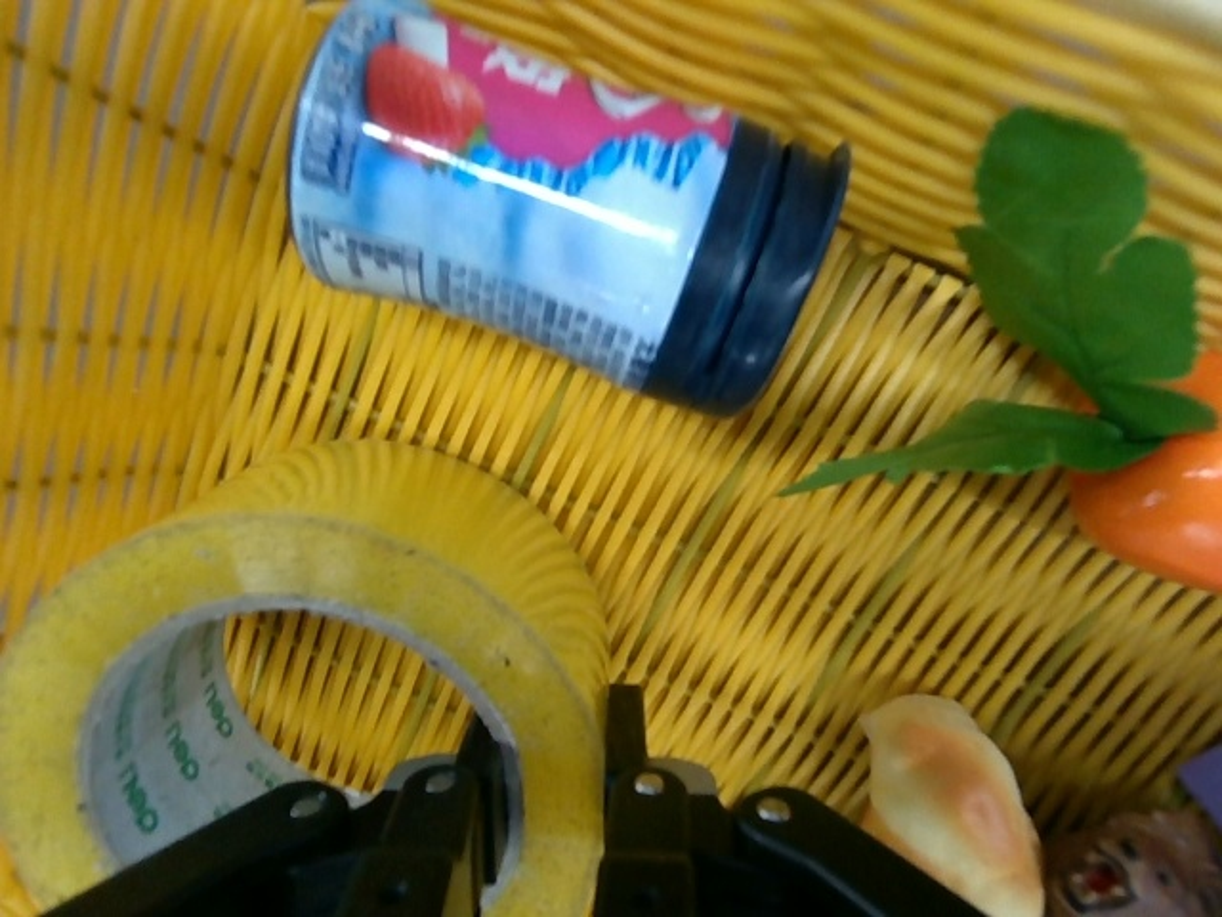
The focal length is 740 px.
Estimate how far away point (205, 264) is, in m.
0.151
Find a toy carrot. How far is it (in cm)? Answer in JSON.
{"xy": [1146, 505], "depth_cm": 12.5}
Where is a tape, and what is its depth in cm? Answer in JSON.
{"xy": [384, 554], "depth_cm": 11.7}
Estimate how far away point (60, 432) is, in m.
0.143
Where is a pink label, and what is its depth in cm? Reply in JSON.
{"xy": [556, 213], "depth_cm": 10.4}
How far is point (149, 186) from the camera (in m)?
0.133
